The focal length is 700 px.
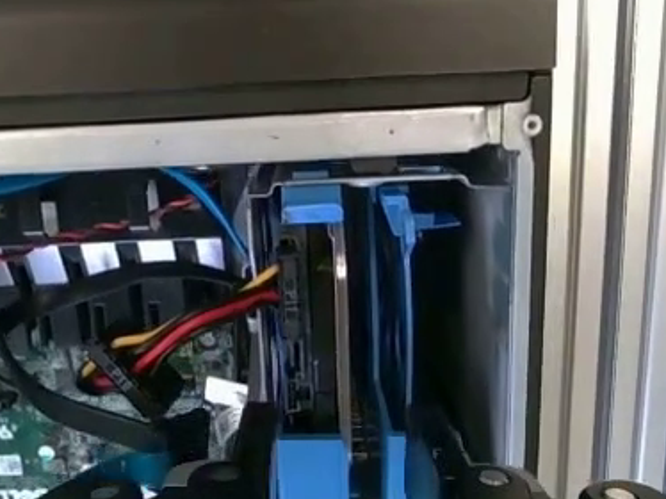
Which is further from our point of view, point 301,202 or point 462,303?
point 462,303

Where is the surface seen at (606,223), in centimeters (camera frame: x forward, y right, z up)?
(36.4, 13.9, 1.3)

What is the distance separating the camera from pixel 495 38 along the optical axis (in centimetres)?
16.4

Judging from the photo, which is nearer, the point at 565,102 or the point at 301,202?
the point at 301,202

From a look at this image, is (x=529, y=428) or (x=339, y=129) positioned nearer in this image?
(x=339, y=129)

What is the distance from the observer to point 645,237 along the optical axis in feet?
1.204

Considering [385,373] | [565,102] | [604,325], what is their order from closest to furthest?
1. [385,373]
2. [565,102]
3. [604,325]

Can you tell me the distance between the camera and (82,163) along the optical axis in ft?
0.554

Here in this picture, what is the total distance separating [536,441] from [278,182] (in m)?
0.100

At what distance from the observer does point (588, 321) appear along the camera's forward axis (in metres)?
0.377

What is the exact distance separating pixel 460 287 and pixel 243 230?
0.079m

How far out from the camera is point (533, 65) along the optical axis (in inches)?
6.53

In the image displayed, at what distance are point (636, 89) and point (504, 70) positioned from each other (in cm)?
21.3

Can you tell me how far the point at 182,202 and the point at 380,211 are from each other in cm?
6.8

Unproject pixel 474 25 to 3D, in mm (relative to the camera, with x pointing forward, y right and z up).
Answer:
(164, 33, 52)

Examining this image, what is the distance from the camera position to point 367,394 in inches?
9.40

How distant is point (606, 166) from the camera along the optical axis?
0.356 metres

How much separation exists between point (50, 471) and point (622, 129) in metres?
0.339

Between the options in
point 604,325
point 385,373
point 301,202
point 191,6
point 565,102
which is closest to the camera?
point 191,6

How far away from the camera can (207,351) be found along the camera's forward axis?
1.134 ft

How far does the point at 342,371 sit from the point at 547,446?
23.1 centimetres

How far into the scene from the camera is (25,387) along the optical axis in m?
0.172

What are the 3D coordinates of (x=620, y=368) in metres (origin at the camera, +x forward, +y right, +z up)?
(0.385, 0.153, -0.063)
